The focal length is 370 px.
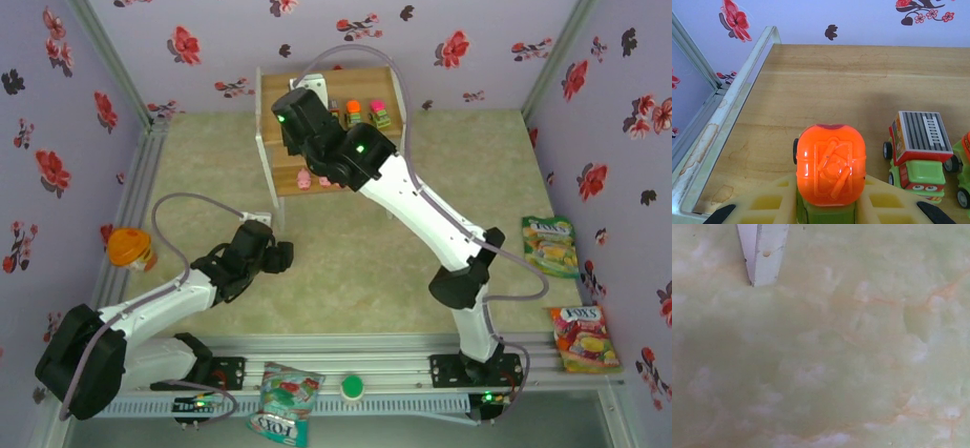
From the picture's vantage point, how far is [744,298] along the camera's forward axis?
17.8 centimetres

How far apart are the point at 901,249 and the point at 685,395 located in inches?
5.33

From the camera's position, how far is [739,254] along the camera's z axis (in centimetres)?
18.3

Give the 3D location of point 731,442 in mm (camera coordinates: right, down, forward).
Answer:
(-39, 46, 159)

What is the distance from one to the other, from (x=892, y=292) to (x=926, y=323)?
0.92 inches

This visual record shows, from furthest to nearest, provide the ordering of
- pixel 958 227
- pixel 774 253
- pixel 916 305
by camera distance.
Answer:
pixel 958 227 → pixel 916 305 → pixel 774 253

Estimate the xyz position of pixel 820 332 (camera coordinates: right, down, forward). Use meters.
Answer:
(-0.001, -0.002, 0.183)

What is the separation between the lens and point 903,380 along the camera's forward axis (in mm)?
186

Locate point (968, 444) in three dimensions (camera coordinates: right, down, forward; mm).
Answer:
(69, 51, 185)

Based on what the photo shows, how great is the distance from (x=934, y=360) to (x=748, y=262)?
10.5 cm

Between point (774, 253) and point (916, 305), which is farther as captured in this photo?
point (916, 305)

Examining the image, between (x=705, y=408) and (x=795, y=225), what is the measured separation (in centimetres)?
10.5

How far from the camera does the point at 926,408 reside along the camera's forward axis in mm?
185

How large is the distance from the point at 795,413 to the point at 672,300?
0.08m

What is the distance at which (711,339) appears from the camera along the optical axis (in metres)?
0.17

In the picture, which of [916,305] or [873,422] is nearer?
[873,422]

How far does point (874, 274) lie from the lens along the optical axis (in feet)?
0.65

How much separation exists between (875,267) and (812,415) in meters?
0.09

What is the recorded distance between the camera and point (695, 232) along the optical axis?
0.18 metres

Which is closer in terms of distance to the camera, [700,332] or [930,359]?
[700,332]

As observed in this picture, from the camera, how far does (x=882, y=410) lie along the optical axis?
179mm

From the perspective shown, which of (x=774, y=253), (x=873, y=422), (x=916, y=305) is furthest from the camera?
(x=916, y=305)

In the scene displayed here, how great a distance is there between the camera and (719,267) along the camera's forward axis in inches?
7.05
